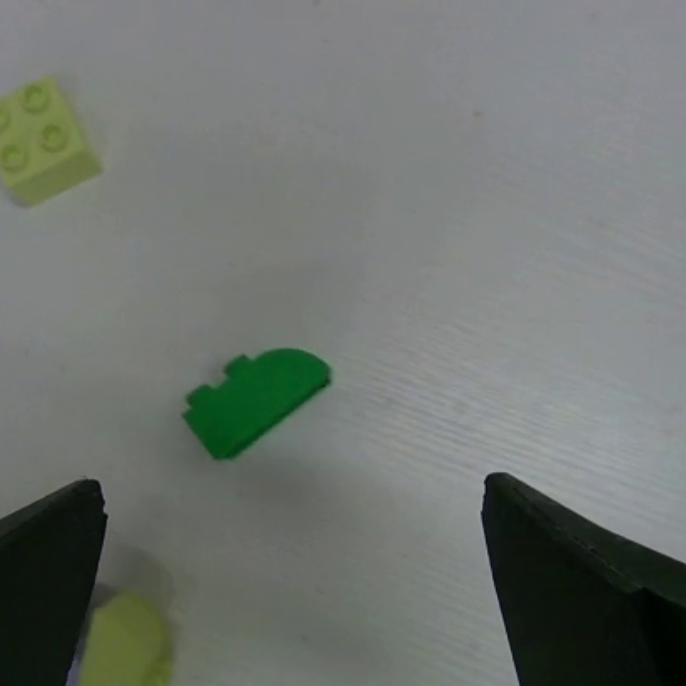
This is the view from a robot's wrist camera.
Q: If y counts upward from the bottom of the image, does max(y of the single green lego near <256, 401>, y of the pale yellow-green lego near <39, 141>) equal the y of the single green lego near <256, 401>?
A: no
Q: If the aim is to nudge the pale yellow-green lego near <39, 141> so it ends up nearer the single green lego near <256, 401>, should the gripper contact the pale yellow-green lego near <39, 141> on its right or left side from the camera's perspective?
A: left
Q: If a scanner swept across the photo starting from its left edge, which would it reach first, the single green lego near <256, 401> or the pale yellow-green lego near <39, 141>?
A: the pale yellow-green lego
